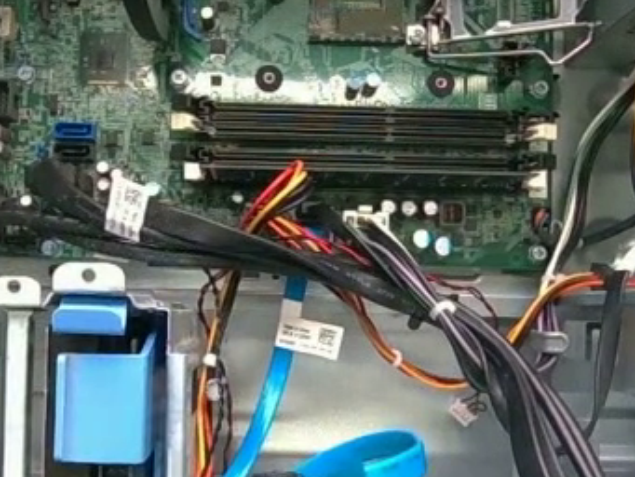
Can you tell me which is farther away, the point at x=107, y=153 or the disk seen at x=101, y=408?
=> The point at x=107, y=153
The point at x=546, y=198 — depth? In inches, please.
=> About 13.1 in
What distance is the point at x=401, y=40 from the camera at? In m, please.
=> About 0.330 m
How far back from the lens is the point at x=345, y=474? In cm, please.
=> About 20.3 cm
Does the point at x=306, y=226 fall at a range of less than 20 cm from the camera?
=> No
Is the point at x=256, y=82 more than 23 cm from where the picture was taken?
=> Yes
